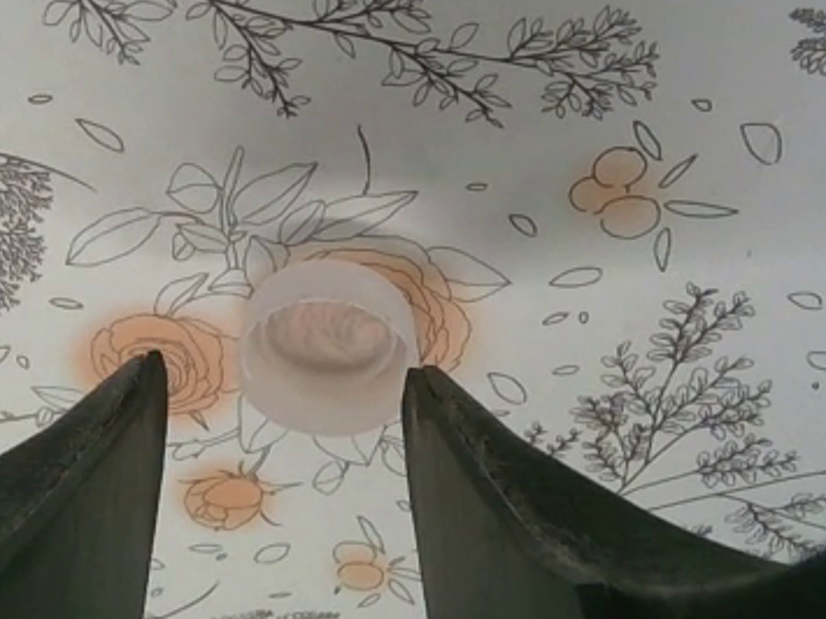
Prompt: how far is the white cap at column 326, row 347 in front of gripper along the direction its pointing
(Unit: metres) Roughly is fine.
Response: 0.02 m

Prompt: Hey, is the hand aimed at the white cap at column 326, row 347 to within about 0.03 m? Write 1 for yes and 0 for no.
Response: 1

